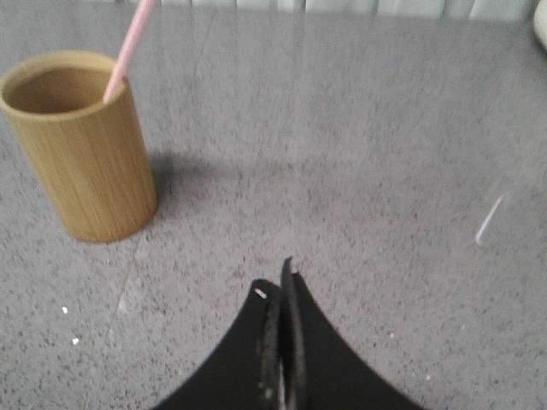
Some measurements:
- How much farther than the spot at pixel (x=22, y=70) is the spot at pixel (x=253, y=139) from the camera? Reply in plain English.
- The depth gap between the spot at pixel (x=22, y=70) and the farther spot at pixel (x=253, y=139) is 15.3 cm.
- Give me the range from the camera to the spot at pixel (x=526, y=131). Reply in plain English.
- The spot at pixel (x=526, y=131) sits 46.9 cm from the camera.
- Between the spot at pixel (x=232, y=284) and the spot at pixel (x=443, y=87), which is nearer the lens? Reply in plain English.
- In the depth comparison of the spot at pixel (x=443, y=87) and the spot at pixel (x=232, y=284), the closer one is the spot at pixel (x=232, y=284).
